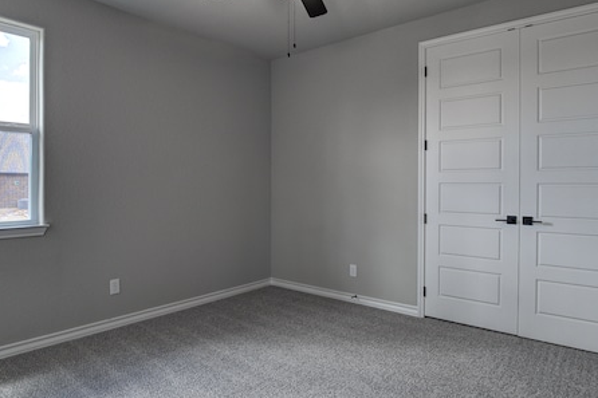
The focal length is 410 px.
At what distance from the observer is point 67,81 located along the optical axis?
327 centimetres

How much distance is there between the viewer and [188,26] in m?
3.97

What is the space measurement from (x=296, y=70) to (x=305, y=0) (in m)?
2.22

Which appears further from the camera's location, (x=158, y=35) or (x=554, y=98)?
(x=158, y=35)

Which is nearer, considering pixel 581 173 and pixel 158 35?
pixel 581 173

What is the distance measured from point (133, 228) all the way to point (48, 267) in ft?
2.45

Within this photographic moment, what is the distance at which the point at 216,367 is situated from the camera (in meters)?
2.86

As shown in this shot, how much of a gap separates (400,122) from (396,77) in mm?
458

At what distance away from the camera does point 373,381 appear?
105 inches

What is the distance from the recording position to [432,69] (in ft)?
12.4

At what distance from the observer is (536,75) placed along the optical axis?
322 centimetres

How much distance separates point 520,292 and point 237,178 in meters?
3.03

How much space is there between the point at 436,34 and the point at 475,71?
0.53 meters

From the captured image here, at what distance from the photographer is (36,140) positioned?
3150mm

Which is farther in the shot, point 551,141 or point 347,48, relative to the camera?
point 347,48

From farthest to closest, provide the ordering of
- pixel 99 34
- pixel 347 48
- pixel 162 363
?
pixel 347 48 > pixel 99 34 > pixel 162 363

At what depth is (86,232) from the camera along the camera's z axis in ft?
11.3

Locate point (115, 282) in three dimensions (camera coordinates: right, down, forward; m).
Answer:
(-1.63, 0.73, 3.65)

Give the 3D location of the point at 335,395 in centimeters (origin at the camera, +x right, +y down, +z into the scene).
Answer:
(22, 117, 249)

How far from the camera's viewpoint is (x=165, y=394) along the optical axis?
2508mm

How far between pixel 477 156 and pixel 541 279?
1.11 metres

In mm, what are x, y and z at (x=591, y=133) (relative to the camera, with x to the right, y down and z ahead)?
(2158, -489, 3003)

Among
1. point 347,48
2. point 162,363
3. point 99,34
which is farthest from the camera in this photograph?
point 347,48
